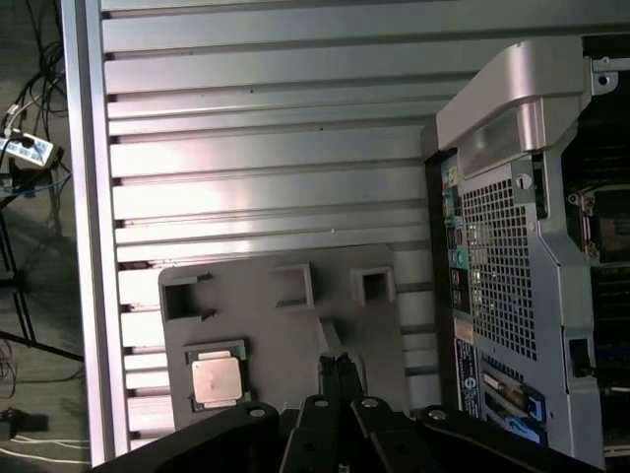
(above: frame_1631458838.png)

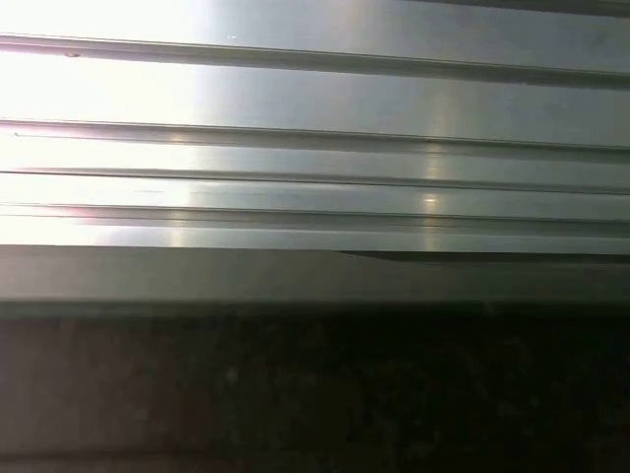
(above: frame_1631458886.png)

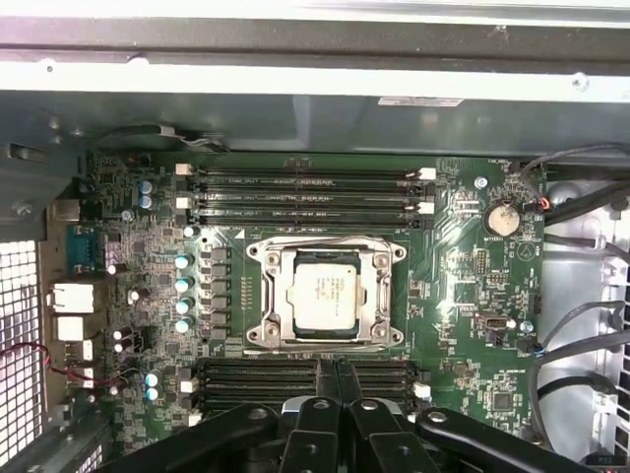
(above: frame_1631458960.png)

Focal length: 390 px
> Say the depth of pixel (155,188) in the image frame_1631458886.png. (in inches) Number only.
8.2
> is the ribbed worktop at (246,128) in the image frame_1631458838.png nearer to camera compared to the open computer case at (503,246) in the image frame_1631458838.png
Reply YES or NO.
NO
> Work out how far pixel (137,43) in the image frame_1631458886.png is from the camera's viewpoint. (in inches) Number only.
7.4
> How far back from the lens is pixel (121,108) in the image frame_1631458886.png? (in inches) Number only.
7.7
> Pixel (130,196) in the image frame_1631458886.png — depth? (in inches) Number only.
8.2
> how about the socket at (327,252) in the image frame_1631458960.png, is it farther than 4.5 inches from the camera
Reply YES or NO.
YES
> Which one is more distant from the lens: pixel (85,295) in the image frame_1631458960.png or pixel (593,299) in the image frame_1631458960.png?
pixel (593,299) in the image frame_1631458960.png
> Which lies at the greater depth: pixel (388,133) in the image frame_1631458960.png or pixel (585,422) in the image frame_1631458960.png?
pixel (585,422) in the image frame_1631458960.png
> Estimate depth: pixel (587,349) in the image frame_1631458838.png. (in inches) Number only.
7.9
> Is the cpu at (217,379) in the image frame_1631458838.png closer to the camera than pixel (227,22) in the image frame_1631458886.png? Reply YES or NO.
NO
